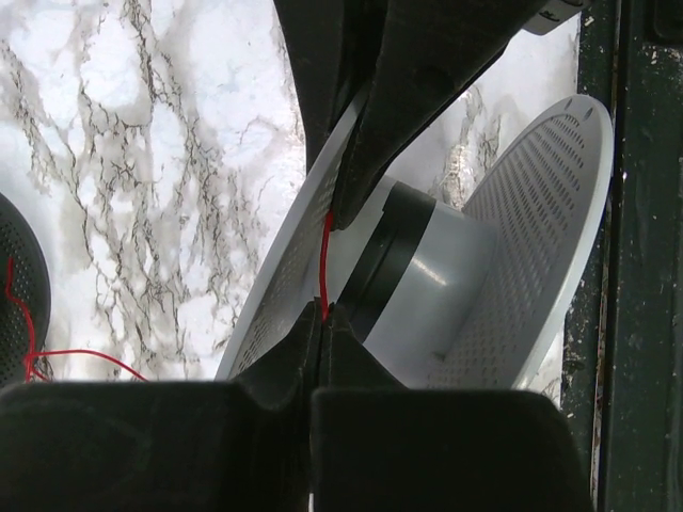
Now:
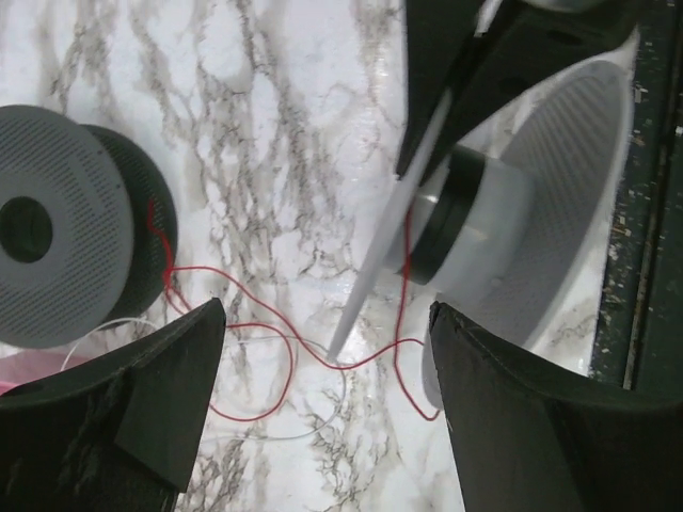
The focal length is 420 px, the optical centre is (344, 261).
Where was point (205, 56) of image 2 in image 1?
[89, 79]
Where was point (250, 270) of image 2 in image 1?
[150, 346]
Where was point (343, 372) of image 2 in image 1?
hidden
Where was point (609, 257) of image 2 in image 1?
[567, 311]
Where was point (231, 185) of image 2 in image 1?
[123, 238]
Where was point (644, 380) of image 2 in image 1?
[614, 447]
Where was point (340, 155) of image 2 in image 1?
[263, 201]
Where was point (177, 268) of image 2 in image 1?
[49, 347]
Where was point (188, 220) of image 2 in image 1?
[65, 284]
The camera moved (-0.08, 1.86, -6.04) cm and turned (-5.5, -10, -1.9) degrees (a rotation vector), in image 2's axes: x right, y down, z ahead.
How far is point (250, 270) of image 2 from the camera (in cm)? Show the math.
Match in image 1: (150, 346)
Lens distortion: small
Corrected for the turn = (150, 346) rotated by (5.5, 10, 1.9) degrees = (233, 296)
Disparity in y = 296 - 270 = 26 px
Pixels from centre = 296 - 261 = 35 px
Depth = (focal length · move down - pixels from centre · move ahead) / disparity = (420 · 1.86 - 35 · (-6.04)) / 26 = (781.2 - (-211.4)) / 26 = 992.6 / 26 = 38.2 cm
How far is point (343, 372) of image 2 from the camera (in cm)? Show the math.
Match in image 1: hidden, so can't triangulate
Depth by eye ≈ 37.2 cm
